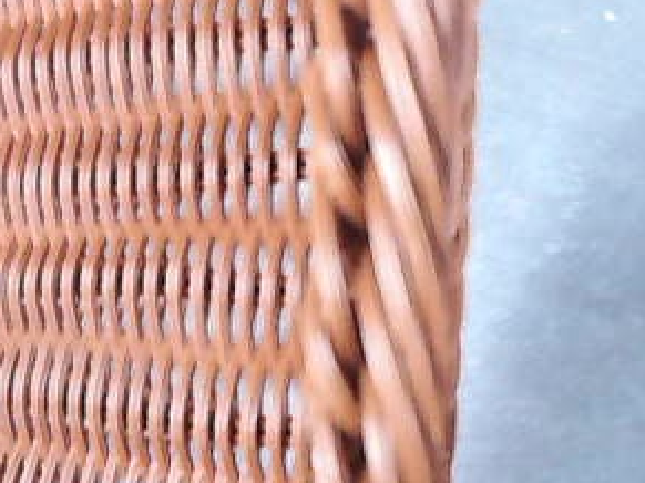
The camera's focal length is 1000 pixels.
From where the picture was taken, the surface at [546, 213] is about 55.5 cm away.
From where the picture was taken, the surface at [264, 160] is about 17.5 cm away.
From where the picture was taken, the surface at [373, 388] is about 8.8 cm away.
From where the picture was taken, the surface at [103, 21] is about 20.2 cm away.
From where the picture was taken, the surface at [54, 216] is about 20.3 cm away.
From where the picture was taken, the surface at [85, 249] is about 19.7 cm away.
